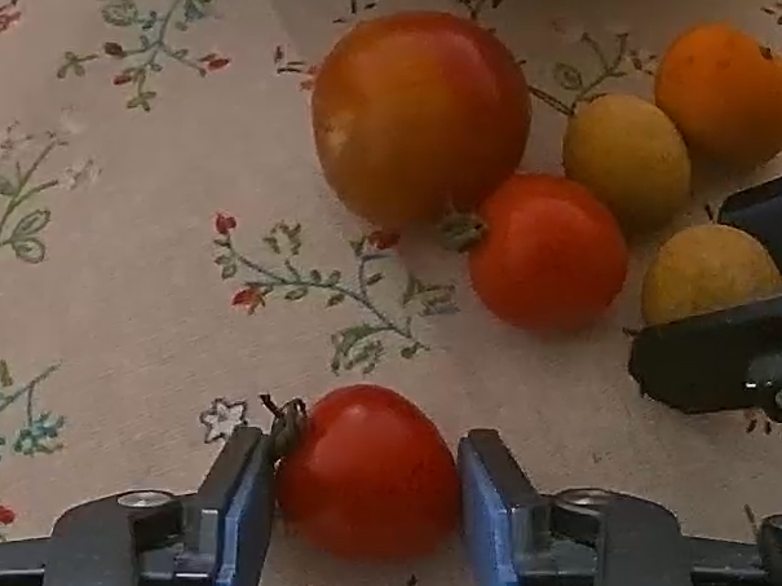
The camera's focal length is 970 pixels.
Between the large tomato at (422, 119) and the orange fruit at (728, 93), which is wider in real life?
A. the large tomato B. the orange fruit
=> A
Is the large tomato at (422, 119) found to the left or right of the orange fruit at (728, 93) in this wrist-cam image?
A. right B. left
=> B
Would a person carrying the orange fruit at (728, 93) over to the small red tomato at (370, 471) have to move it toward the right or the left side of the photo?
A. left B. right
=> A
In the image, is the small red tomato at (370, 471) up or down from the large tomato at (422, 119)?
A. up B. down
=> B
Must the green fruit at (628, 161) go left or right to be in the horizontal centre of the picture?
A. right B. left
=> B
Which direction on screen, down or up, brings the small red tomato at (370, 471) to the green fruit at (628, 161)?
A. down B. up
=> B
